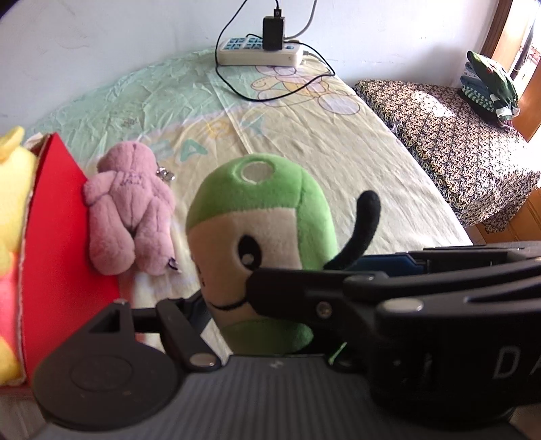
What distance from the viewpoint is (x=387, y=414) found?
0.040 meters

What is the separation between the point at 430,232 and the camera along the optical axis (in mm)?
242

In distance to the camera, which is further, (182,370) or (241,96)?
(241,96)

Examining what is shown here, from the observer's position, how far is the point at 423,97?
2.048ft

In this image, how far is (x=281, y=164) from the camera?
4.19 inches

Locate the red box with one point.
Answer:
[54, 220]

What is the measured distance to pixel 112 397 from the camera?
39mm

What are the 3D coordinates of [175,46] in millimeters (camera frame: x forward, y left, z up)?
(429, 234, 405)

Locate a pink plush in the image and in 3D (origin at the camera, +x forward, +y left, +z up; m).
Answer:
(130, 217), at (0.196, 0.132, 0.007)

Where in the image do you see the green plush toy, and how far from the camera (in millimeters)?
(260, 237), 94 millimeters

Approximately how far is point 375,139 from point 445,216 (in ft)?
0.453

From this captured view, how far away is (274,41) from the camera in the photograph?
0.362m

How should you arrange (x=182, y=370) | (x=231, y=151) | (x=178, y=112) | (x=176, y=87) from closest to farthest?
(x=182, y=370) < (x=231, y=151) < (x=178, y=112) < (x=176, y=87)

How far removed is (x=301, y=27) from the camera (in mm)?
491

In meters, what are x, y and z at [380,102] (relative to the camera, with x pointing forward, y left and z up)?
(0.577, -0.270, 0.327)

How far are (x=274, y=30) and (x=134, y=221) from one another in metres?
0.385

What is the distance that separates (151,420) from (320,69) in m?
0.512

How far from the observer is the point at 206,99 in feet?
1.148

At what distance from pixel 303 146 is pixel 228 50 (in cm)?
28.2

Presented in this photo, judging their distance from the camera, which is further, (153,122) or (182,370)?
(153,122)
